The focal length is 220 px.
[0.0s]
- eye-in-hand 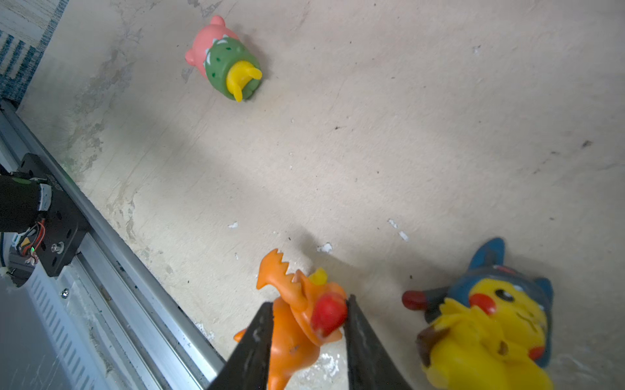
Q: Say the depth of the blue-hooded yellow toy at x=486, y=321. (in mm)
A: Approx. 87mm
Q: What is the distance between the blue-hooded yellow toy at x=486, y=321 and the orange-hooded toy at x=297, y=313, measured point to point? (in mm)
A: Approx. 81mm
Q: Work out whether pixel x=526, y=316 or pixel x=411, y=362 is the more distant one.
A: Pixel x=411, y=362
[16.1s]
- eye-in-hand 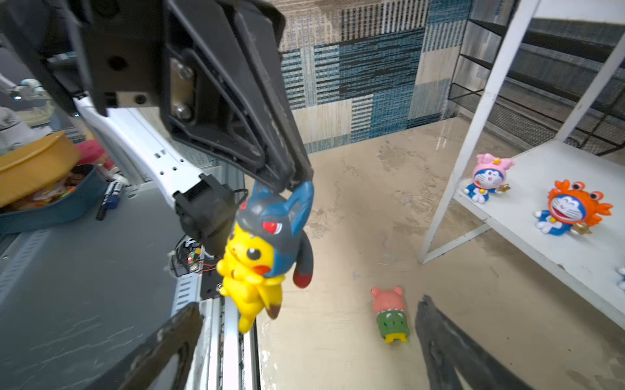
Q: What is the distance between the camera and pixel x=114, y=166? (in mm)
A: Approx. 688mm
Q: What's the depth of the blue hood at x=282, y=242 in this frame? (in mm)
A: Approx. 95mm
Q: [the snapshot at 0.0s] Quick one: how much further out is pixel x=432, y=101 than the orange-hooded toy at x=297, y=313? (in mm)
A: Approx. 32mm
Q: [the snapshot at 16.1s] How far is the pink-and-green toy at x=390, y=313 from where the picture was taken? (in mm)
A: Approx. 294mm
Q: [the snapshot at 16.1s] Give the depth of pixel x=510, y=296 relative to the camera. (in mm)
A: Approx. 330mm
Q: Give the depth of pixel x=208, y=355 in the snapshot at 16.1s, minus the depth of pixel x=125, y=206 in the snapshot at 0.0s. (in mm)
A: 81mm
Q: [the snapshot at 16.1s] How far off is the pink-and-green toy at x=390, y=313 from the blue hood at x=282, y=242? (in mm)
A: Approx. 268mm
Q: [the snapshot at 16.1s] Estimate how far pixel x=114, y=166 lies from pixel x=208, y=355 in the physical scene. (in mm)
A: Approx. 663mm
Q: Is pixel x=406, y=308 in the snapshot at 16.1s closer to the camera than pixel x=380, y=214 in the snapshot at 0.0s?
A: No
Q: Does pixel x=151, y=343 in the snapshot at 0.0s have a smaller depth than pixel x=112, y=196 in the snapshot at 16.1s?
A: Yes
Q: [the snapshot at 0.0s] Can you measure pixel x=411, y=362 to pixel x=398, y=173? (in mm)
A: Approx. 104mm
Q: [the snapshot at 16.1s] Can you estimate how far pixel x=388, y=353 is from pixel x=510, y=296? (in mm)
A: Approx. 206mm
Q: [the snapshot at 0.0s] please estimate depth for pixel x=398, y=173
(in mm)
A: Approx. 144mm
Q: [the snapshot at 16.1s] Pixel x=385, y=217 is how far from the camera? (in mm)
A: Approx. 464mm
